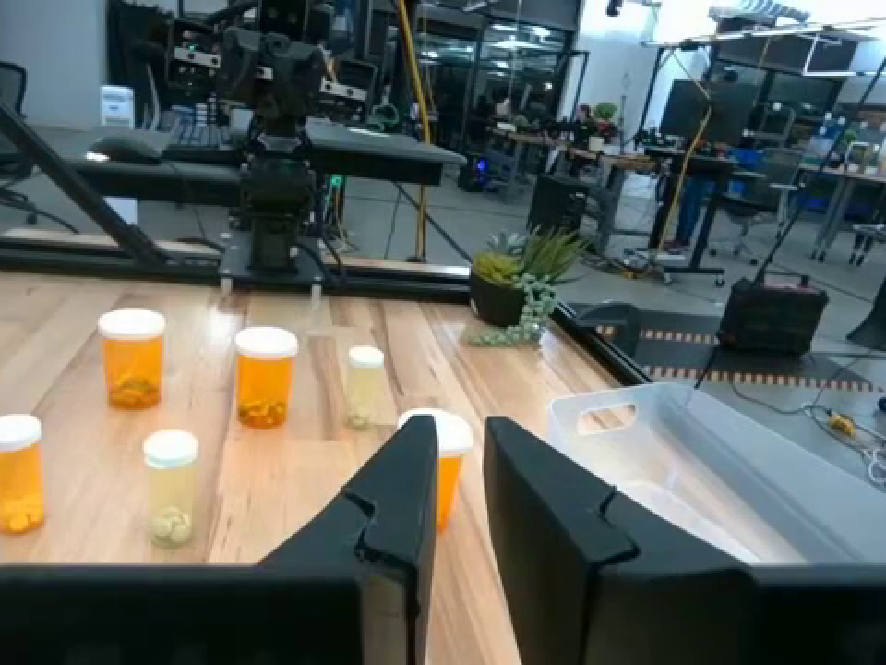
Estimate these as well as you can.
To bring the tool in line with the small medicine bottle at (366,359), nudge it left.
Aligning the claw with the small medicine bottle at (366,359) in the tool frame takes 4 centimetres to the left and 12 centimetres down.
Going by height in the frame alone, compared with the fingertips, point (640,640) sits lower.
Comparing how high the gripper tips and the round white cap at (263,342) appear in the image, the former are lower.
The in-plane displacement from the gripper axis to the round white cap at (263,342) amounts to 12 centimetres to the left and 10 centimetres down.
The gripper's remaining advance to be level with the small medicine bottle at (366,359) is 32 centimetres.
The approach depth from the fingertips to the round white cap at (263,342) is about 32 centimetres.
